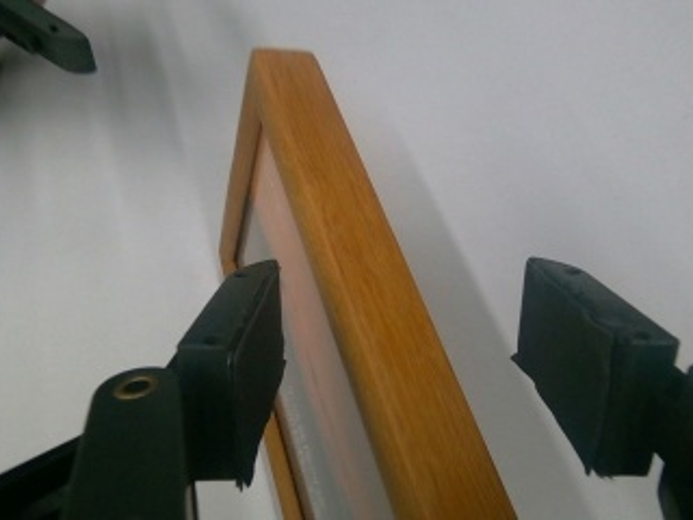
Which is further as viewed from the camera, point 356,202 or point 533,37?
point 533,37

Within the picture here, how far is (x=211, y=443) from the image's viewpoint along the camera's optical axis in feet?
0.228

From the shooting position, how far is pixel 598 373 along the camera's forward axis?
0.235 feet

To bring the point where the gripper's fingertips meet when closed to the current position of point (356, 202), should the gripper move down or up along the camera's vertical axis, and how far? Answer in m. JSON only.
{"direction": "up", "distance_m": 0.021}

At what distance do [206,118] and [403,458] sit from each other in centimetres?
25.1

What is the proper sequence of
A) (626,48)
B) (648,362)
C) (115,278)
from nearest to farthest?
(648,362) → (115,278) → (626,48)

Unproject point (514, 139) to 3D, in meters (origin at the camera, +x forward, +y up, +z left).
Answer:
(0.256, 0.066, -0.092)

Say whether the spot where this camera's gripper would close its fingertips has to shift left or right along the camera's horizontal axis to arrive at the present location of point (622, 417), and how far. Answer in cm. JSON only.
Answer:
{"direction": "right", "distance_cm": 3.0}

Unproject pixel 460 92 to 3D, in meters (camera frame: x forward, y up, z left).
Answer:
(0.273, 0.098, -0.067)

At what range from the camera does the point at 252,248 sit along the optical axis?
0.194 metres

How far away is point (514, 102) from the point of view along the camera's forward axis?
0.266 metres

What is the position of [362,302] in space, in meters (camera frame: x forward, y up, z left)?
(0.103, -0.009, -0.004)

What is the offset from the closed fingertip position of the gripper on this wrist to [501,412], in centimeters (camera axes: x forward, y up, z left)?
(8.8, -5.9, -5.4)

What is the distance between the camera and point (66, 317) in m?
0.241

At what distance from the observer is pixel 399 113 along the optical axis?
0.271 meters

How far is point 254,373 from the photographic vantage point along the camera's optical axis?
76 millimetres

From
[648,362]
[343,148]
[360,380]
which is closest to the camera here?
[648,362]

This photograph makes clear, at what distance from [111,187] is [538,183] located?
236mm

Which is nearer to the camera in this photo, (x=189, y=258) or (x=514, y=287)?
(x=514, y=287)

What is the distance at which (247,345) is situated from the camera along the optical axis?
0.241ft

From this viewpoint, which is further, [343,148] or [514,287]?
[514,287]

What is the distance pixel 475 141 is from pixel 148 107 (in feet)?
0.652

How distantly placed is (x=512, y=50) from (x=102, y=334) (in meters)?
0.279

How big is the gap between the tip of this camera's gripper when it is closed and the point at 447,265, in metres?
0.124

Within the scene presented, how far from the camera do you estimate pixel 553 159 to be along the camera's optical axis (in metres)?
0.248

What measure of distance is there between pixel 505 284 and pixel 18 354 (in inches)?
9.48

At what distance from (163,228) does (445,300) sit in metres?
0.154
